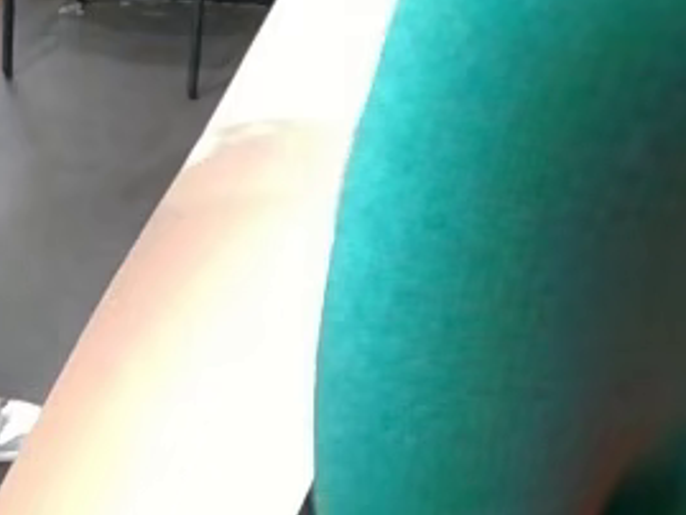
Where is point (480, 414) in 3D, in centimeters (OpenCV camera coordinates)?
(0.7, 0.8, 5.3)

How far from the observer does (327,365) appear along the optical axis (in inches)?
2.22

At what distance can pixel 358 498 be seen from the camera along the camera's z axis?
2.15 inches

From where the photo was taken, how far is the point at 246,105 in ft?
1.847

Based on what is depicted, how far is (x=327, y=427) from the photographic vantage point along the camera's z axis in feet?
0.183

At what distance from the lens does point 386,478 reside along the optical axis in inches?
2.12

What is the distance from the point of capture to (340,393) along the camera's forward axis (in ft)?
0.182

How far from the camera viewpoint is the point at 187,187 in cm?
49.5

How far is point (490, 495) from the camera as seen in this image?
5.3 cm

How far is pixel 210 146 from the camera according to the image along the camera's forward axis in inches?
20.68
